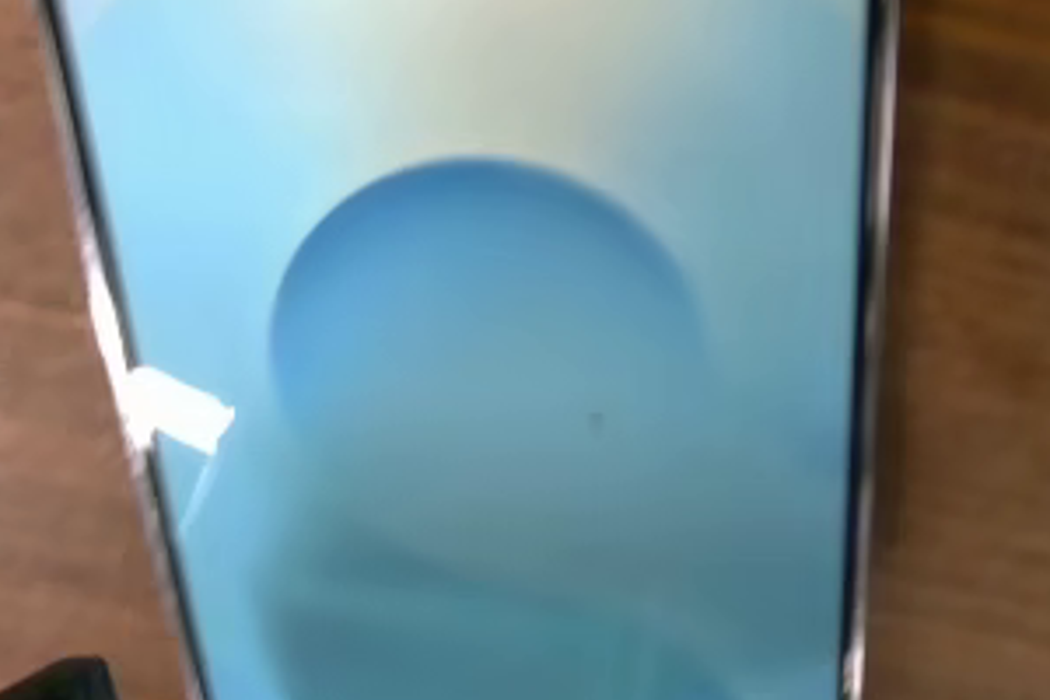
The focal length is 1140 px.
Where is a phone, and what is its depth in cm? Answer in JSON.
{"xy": [477, 68], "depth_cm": 9.4}
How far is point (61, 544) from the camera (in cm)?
12.1
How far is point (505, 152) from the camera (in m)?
0.10
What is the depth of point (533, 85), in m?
0.10
